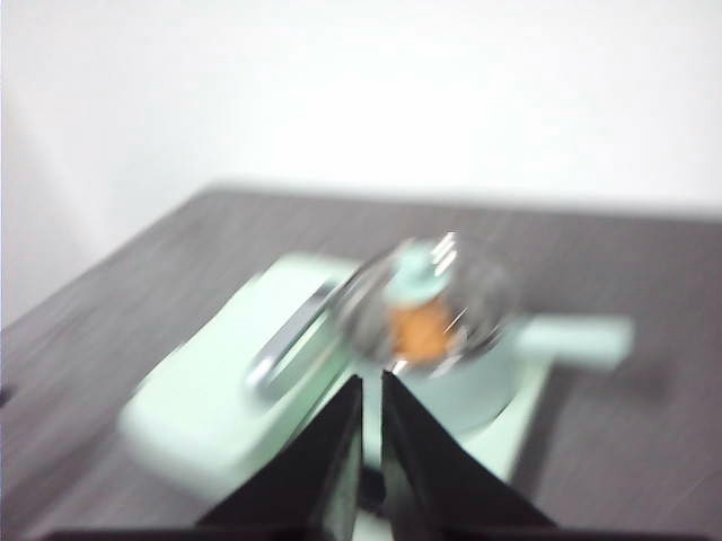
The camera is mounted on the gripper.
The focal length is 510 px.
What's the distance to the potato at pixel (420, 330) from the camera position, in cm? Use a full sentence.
The depth of the potato at pixel (420, 330) is 41.7 cm.
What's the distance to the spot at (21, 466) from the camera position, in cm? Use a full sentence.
The depth of the spot at (21, 466) is 57.3 cm.
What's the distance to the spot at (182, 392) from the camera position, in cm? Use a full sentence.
The depth of the spot at (182, 392) is 48.7 cm.
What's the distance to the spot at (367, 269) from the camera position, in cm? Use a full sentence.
The depth of the spot at (367, 269) is 48.0 cm.
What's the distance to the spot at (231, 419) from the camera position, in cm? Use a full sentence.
The depth of the spot at (231, 419) is 44.8 cm.
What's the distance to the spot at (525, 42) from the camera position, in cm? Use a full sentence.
The depth of the spot at (525, 42) is 66.8 cm.
